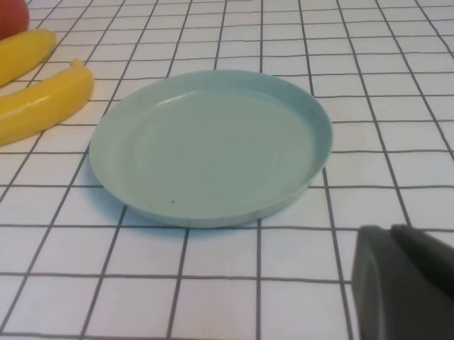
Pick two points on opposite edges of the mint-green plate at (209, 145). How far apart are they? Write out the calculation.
Real span ≈ 19.5 cm
Edges: (89, 148), (330, 148)
Span in pixels = 330 − 89 = 241 px
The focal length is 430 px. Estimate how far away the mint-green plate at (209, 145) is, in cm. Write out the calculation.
Distance from the camera = focal length × real span ÷ span in pixels = 430 × 19.5 ÷ 241 = 34.8 cm
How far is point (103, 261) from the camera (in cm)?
29.4
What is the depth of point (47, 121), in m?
0.401
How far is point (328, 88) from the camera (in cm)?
43.9
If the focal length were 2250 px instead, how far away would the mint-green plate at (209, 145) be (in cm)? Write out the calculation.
Distance from the camera = focal length × real span ÷ span in pixels = 2250 × 19.5 ÷ 241 = 182.1 cm
